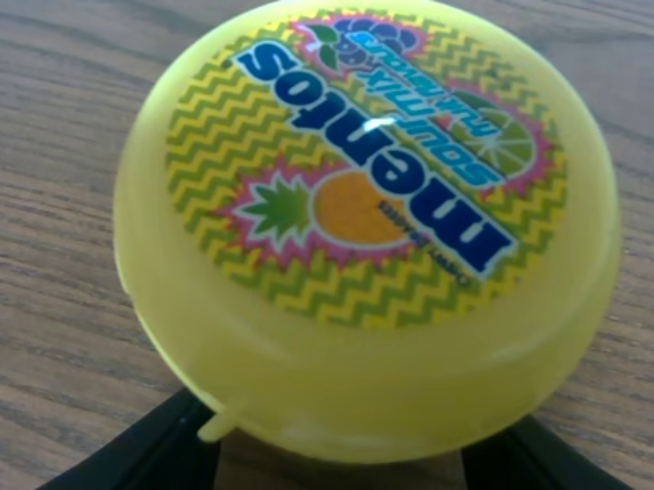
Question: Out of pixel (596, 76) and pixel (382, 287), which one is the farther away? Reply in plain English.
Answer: Depth comparison of pixel (596, 76) and pixel (382, 287): the farther is pixel (596, 76).

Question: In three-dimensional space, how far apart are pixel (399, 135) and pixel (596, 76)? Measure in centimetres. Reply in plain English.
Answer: Between pixel (399, 135) and pixel (596, 76), the distance is 15.8 centimetres.

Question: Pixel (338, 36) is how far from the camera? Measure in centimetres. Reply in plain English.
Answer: From the lens, pixel (338, 36) is about 8.9 centimetres away.

